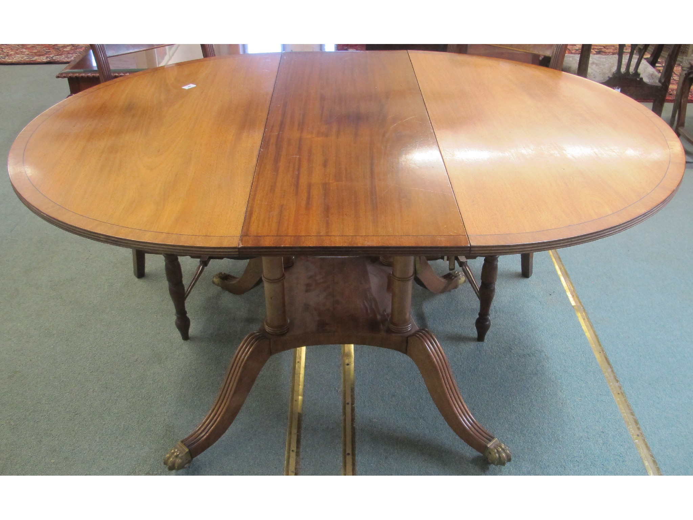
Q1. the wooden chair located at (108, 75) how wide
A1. That'd be about 0.39 meters.

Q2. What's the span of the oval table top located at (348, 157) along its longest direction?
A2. 1.57 meters, roughly.

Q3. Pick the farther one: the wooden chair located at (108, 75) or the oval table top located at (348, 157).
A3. The wooden chair is farther.

